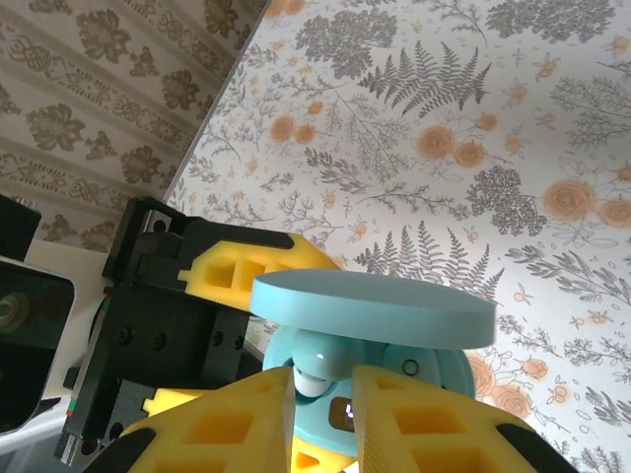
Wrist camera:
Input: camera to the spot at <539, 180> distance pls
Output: 381 millimeters.
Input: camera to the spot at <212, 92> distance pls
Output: 687 millimeters.
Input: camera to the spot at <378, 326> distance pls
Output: 81 millimeters.
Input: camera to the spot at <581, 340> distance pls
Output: 339 millimeters.
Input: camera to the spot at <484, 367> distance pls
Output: 369 millimeters.
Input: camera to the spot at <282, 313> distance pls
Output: 90 millimeters.
